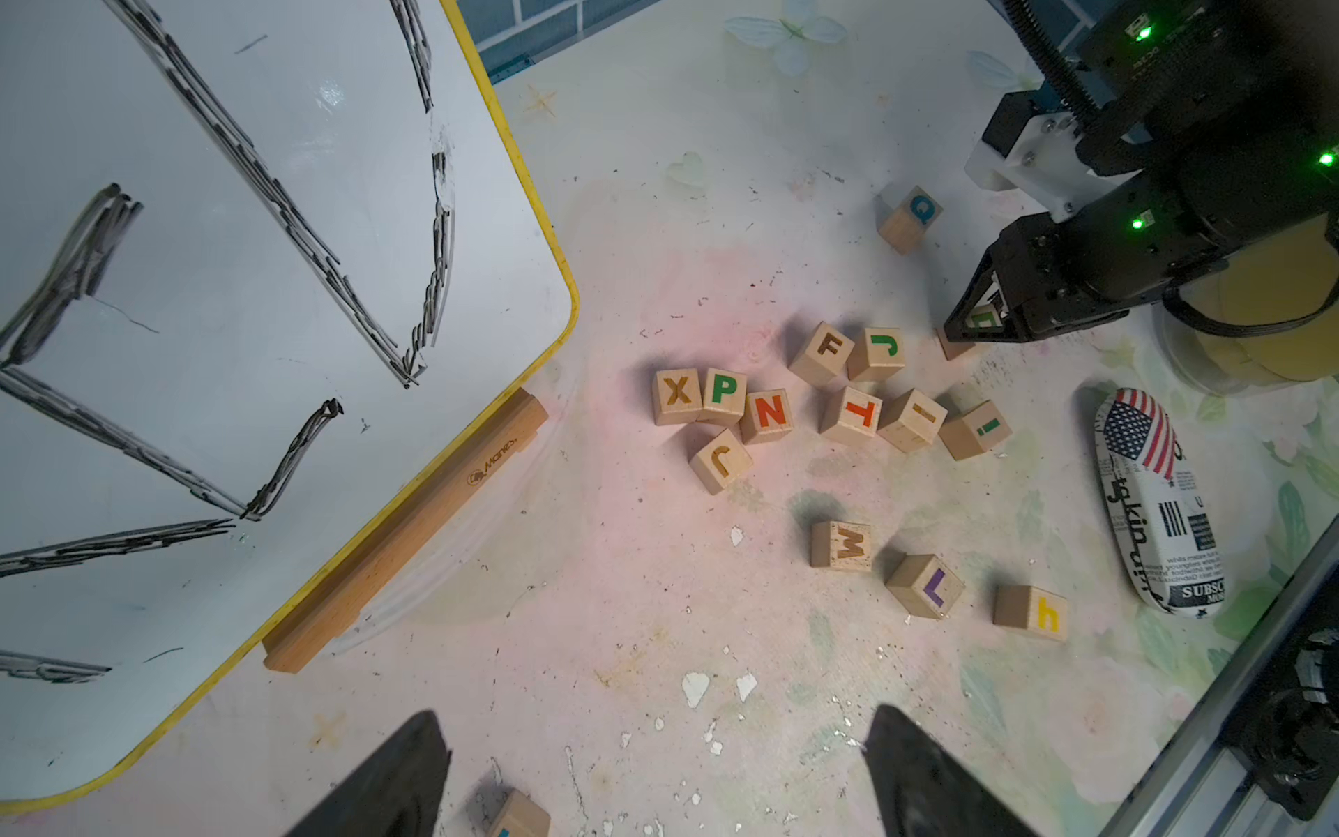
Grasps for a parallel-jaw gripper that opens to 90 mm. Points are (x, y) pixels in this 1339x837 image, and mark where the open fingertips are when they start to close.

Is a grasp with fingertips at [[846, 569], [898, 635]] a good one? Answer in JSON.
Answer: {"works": false, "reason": "misses"}

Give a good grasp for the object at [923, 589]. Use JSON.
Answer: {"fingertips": [[900, 628], [943, 555]]}

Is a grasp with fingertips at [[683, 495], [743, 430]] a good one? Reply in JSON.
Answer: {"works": false, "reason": "blocked"}

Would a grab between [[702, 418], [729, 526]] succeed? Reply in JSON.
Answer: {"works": false, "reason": "blocked"}

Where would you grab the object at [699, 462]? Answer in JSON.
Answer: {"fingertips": [[693, 441], [741, 485]]}

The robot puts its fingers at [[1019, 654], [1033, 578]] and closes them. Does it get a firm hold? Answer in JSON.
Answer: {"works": true}

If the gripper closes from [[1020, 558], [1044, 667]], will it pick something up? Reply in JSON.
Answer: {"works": true}

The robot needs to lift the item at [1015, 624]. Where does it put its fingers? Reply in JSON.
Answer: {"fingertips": [[1006, 565], [1024, 656]]}

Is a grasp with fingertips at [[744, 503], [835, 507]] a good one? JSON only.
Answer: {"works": false, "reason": "slips"}

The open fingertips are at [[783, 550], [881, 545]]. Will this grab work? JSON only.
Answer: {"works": true}

